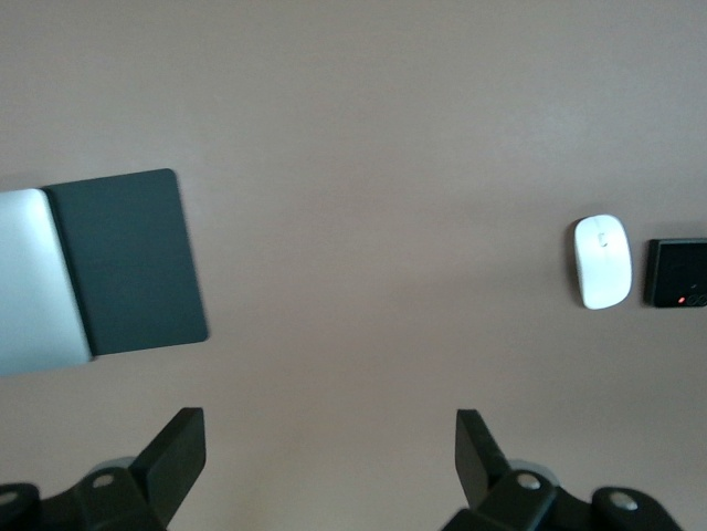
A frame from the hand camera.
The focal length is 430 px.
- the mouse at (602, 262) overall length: 4 in.
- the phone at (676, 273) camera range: 20 in.
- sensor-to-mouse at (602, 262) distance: 19 in.
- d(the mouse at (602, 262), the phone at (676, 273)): 4 in.
